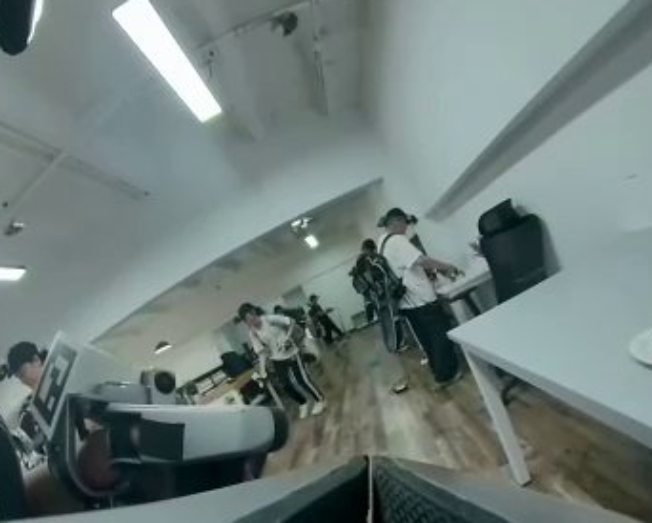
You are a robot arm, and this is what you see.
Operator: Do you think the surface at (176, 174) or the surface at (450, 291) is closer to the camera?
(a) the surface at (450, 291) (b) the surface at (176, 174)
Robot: a
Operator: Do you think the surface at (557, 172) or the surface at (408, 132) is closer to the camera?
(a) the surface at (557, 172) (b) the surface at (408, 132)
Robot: a
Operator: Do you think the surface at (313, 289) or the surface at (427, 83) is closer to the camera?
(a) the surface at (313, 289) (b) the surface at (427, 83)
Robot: b
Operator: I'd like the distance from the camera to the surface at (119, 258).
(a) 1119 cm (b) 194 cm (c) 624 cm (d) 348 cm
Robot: d
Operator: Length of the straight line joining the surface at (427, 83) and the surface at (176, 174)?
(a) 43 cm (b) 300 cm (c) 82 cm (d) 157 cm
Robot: b
